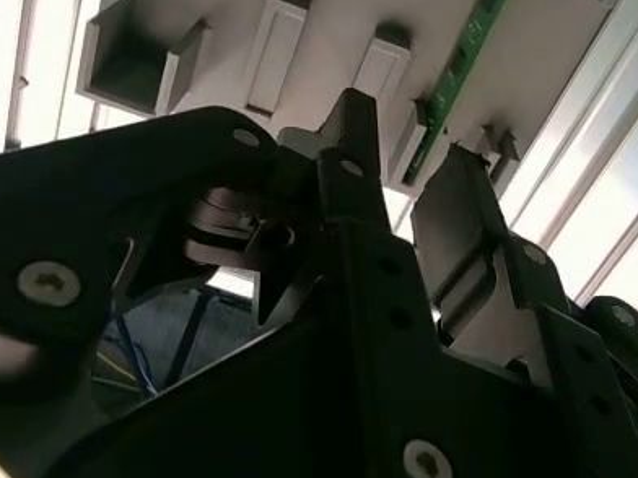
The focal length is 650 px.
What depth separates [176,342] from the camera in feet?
5.065

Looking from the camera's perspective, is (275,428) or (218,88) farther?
(218,88)

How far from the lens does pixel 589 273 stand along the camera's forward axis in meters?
0.350

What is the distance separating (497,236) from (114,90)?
0.656 feet

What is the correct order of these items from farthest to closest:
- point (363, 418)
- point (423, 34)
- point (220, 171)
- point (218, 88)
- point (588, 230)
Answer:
point (588, 230), point (218, 88), point (423, 34), point (220, 171), point (363, 418)

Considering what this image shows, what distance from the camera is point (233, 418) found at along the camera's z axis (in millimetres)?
71

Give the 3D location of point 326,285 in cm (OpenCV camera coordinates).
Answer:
(0.1, 0.7, 9.3)

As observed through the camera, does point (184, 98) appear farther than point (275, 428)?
Yes

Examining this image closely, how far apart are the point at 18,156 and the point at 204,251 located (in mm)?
34

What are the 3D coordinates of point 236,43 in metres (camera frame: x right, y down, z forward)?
(-0.037, -0.088, 0.286)

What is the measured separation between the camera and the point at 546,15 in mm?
266

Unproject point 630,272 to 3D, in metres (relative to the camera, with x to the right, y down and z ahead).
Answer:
(0.172, 0.019, 0.347)

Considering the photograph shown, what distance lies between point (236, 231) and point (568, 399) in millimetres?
59

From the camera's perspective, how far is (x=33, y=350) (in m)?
0.068

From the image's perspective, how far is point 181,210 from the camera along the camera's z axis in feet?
0.337

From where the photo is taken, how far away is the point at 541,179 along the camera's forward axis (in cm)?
32.0

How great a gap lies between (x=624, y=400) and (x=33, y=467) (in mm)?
74

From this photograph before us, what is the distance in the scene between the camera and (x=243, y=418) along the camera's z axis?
0.072 meters

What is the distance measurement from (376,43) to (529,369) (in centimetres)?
20.2

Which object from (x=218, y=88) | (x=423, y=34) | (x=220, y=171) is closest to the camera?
(x=220, y=171)

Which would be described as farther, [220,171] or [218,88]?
[218,88]

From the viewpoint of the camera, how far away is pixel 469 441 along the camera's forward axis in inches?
2.83
